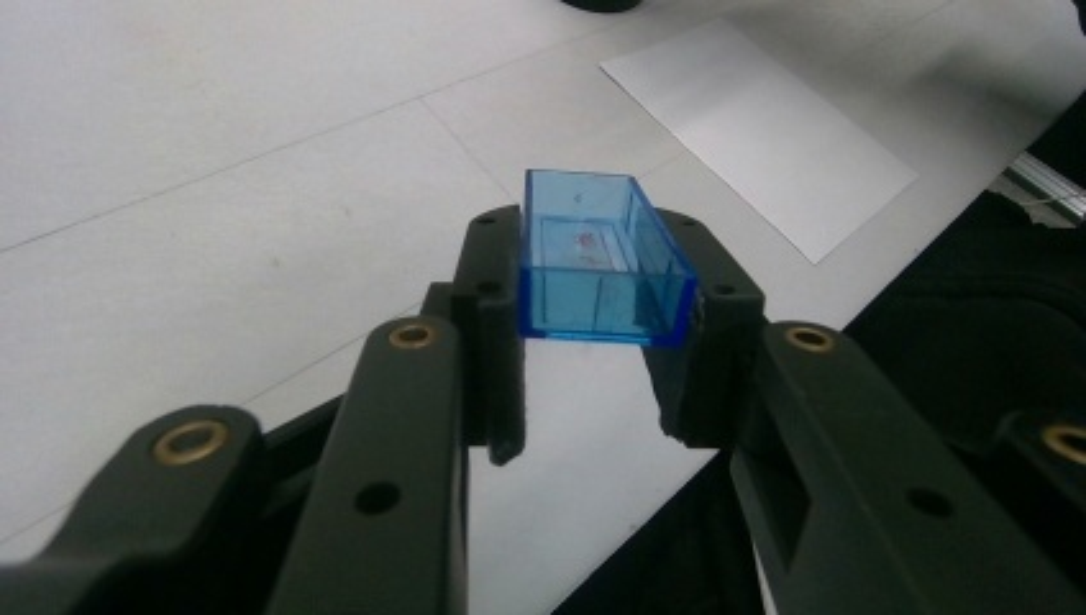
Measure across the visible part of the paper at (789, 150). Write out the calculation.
Actual size ~ 14.6 cm
Endpoints: (668, 39), (865, 219)
Size in pixels = sqrt((865 - 668)**2 + (219 - 39)**2) = 267 px
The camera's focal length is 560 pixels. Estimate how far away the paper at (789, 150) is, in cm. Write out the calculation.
Depth = focal length * actual size / size in pixels = 560 * 14.6 / 267 = 30.6 cm
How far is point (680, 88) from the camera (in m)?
0.297
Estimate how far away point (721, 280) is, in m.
0.091
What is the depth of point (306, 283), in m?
0.200
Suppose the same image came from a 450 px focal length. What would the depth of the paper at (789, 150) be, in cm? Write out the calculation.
Depth = focal length * actual size / size in pixels = 450 * 14.6 / 267 = 24.6 cm
